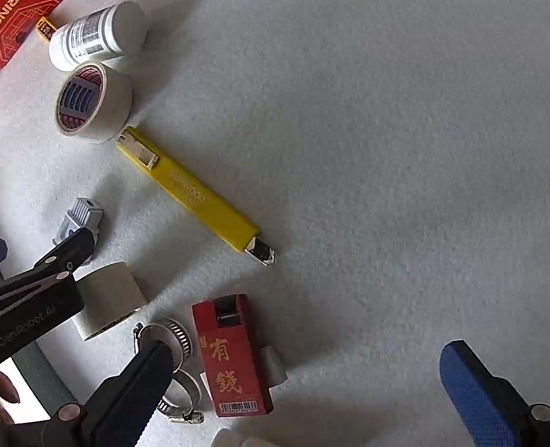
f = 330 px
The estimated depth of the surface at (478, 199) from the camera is 15.0cm.
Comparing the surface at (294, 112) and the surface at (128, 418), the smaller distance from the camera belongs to the surface at (128, 418).
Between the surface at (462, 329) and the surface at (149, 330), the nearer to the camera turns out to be the surface at (462, 329).
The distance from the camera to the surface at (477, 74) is 14.7cm.
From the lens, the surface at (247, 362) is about 16.2cm away.
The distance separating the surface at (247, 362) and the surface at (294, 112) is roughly 13.6cm.
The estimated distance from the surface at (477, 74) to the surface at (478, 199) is 7.3cm.
